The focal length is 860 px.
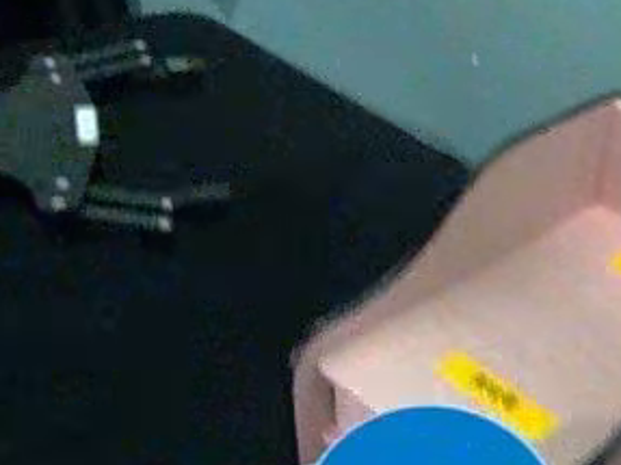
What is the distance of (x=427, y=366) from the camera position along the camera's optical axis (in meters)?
0.314

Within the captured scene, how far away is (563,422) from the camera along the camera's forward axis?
0.937ft

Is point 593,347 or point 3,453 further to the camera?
point 3,453

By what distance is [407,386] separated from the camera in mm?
306

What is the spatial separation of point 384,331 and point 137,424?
149 mm

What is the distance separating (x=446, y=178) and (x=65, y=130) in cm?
29.5

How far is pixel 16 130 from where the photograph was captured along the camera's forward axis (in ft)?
1.208

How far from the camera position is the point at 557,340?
0.321m

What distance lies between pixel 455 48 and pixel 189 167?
0.205 metres

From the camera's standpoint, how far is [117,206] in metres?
0.357

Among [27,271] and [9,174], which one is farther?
[27,271]

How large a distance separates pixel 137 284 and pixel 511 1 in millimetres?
284

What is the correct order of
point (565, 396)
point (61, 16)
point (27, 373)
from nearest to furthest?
point (565, 396) < point (27, 373) < point (61, 16)

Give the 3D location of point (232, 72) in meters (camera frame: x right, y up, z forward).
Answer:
(-0.066, 0.138, 0.754)

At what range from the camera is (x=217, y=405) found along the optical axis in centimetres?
42.0

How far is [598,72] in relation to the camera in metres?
0.482

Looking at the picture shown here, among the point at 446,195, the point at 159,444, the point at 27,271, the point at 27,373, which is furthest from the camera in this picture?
the point at 446,195

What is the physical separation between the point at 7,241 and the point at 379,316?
31.3 cm

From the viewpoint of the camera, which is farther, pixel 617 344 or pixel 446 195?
pixel 446 195

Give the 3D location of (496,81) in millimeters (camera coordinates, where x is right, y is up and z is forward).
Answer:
(123, 100, 558)

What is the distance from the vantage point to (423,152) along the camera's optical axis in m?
0.620

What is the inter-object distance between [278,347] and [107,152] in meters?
0.263

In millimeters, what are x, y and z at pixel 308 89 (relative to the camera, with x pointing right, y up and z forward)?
(0, 118, 717)
